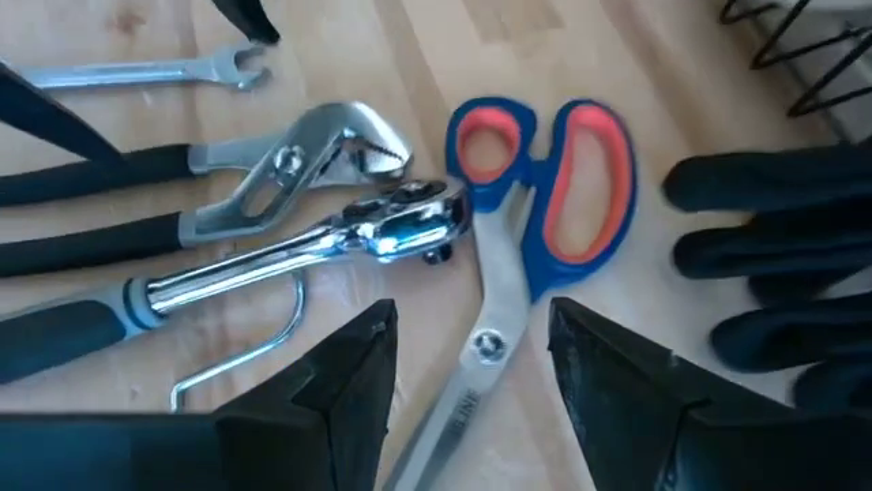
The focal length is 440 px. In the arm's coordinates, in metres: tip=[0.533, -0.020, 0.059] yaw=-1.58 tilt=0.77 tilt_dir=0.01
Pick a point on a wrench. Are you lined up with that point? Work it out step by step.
Wrench: at (136, 71)
Where the gripper would land if it went straight down: (466, 354)
Offset right in the picture ~ -0.149 m
Offset up in the picture ~ 0.127 m
Picture right, in the arm's axes = (cos(yaw), sin(yaw)) = (cos(-1.58), sin(-1.58)) = (-0.009, -1.000)
Picture up, in the arm's axes = (-sin(yaw), cos(yaw)) = (1.000, -0.009)
Move = offset right * picture right + offset up * picture up = -0.149 * (-0.009, -1.000) + 0.127 * (1.000, -0.009) = (0.128, 0.148) m
New position = tip + move = (0.533, -0.020) + (0.128, 0.148) = (0.661, 0.128) m
Distance to move = sqrt(0.128**2 + 0.148**2) = 0.196 m
Lined up (within 0.02 m)? 0.196 >= 0.02, so no
